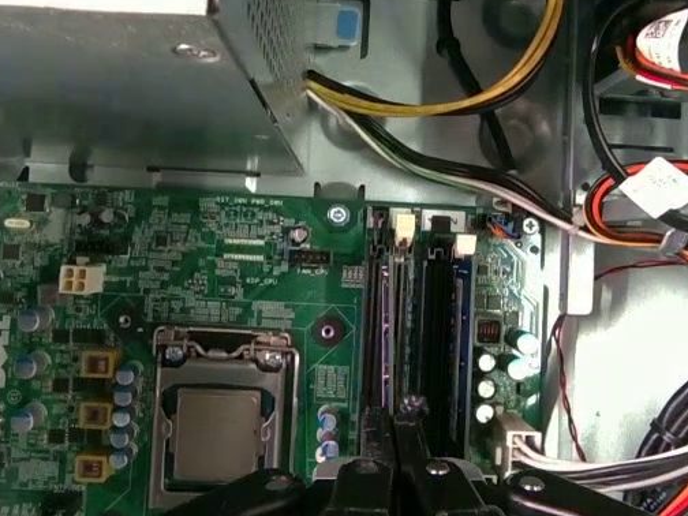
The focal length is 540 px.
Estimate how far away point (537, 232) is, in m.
0.205
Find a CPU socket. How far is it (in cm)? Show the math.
Location: (225, 396)
Endpoints: (155, 417), (296, 421)
Size in pixels = sqrt((296 - 155)**2 + (421 - 417)**2) = 141 px
True size ~ 5.1 cm
Distance from the camera = focal length * true size / size in pixels = 540 * 5.1 / 141 = 19.5 cm
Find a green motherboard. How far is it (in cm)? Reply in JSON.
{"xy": [137, 347], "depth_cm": 20.0}
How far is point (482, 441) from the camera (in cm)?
19.2
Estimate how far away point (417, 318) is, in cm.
19.7
